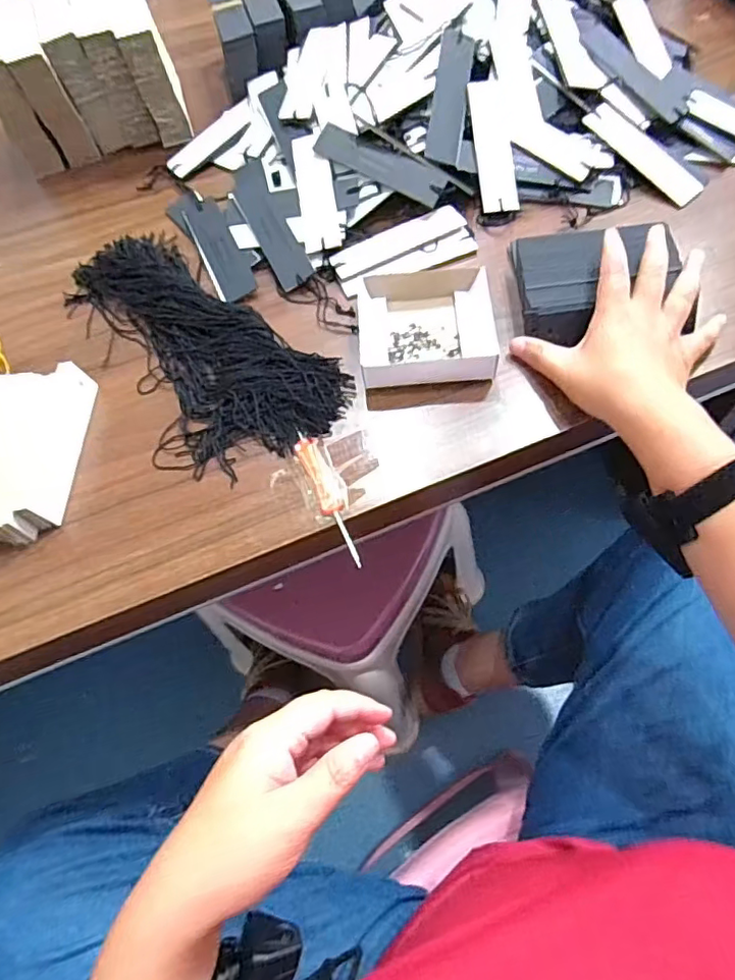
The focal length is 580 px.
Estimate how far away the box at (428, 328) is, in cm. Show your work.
Edges: (357, 330), (497, 330)
True span ≈ 11.4 cm
Span in the image = 497 − 357 = 140 px
Distance from the camera = focal length × true span / span in the image = 580 × 11.4 / 140 = 47.2 cm
